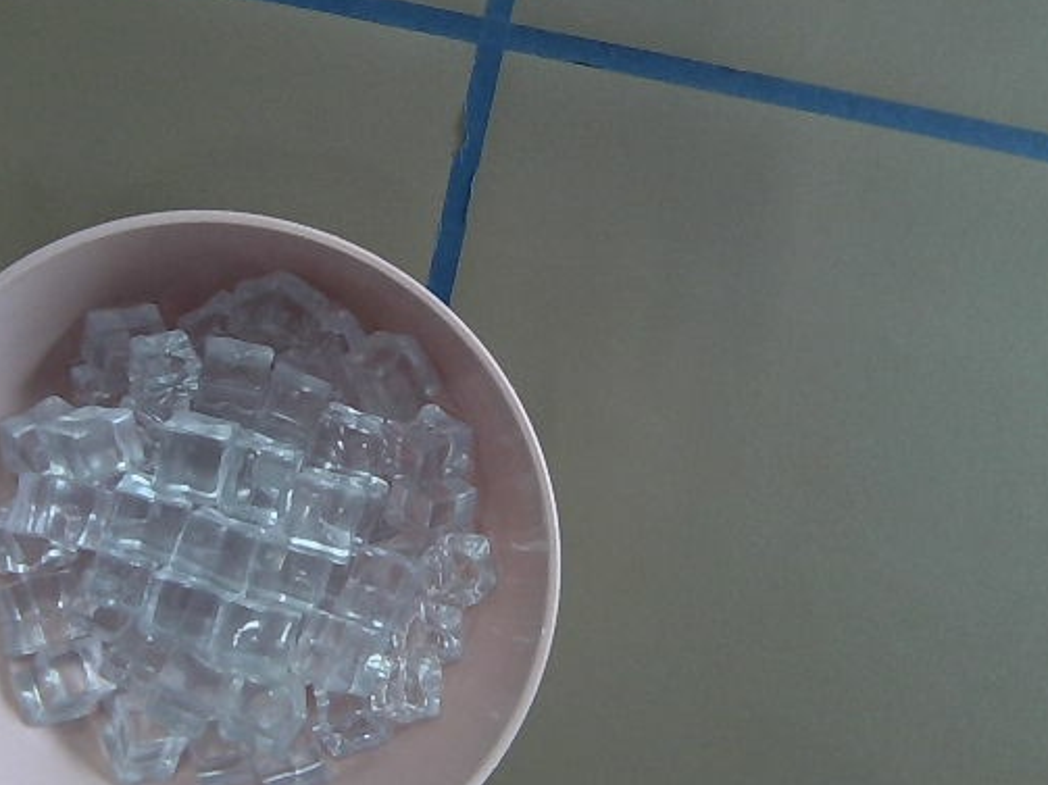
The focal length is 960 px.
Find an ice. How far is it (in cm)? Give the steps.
Pixel: (142, 748)
Edge pixels: (107, 727), (172, 773)
Size in the image = sqrt((172 - 107)**2 + (773 - 727)**2) = 80 px
Real size ~ 2.7 cm
Distance = focal length * real size / size in the image = 960 * 2.7 / 80 = 32.4 cm
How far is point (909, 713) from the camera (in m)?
0.372
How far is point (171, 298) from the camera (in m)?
0.327
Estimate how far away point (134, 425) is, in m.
0.312
